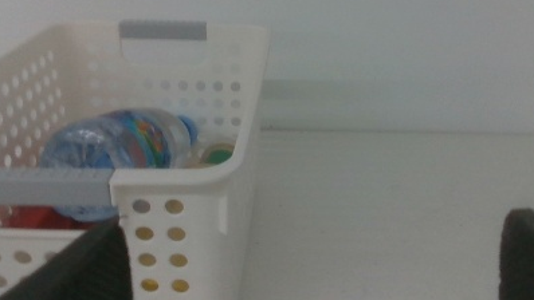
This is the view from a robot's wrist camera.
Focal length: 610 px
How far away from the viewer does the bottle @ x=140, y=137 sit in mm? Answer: 399 millimetres
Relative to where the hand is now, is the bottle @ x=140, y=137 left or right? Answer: Left
